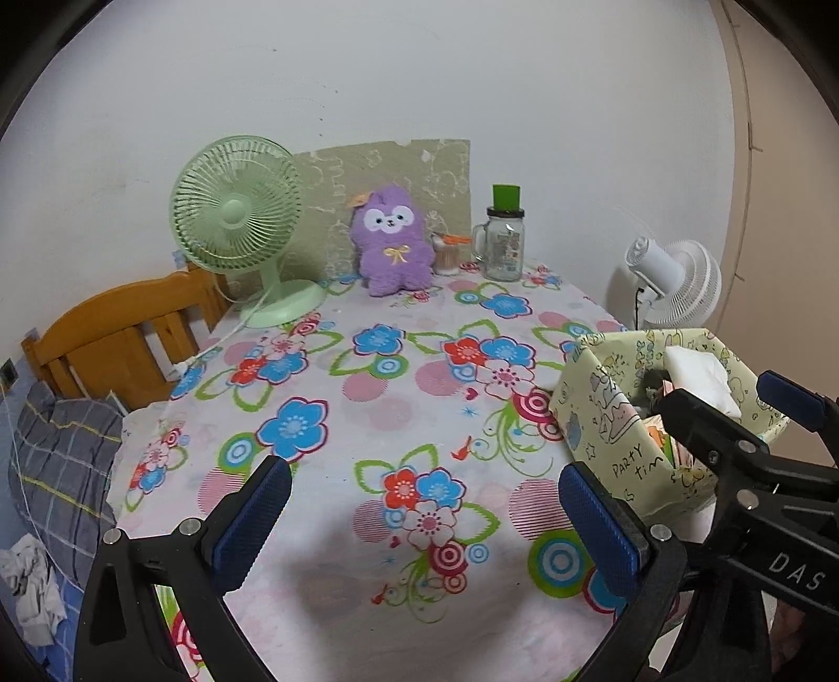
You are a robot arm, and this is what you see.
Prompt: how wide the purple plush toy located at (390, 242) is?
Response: About 13.7cm.

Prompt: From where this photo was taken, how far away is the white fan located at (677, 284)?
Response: 60.9cm, roughly.

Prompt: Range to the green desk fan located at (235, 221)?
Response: Approximately 35.8cm.

